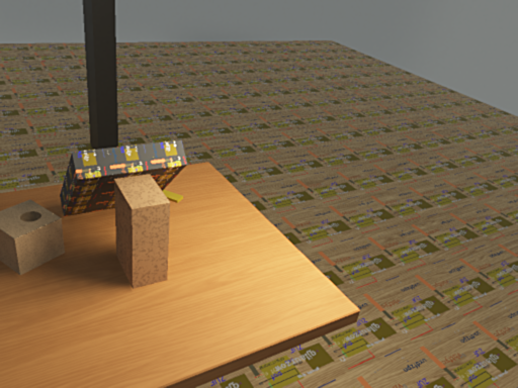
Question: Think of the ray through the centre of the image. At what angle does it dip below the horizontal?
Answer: 30 degrees.

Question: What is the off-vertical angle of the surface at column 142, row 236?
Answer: 0 degrees.

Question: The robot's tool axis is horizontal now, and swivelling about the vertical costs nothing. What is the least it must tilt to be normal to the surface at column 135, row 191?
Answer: 90 degrees.

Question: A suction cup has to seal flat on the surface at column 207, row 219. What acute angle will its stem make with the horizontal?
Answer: 90 degrees.

